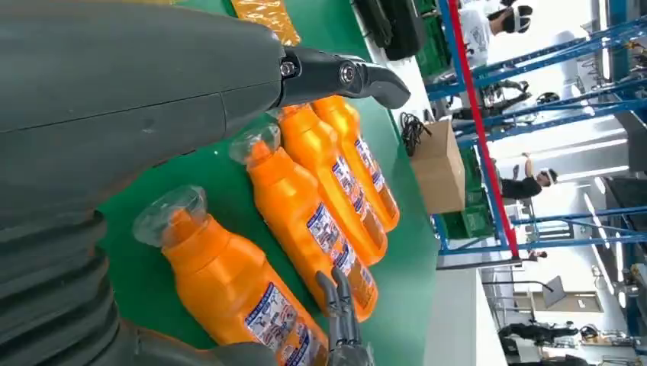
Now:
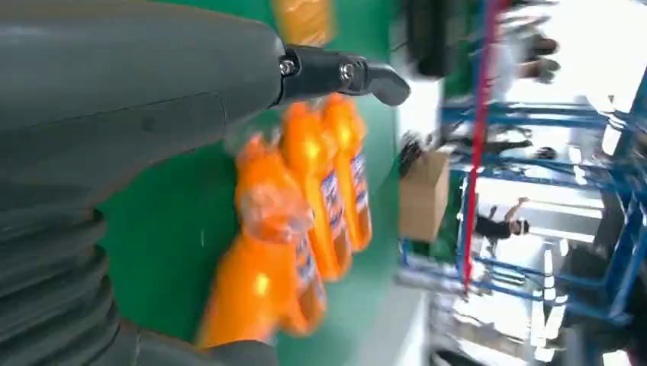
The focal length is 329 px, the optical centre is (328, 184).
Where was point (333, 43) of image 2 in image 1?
[303, 44]
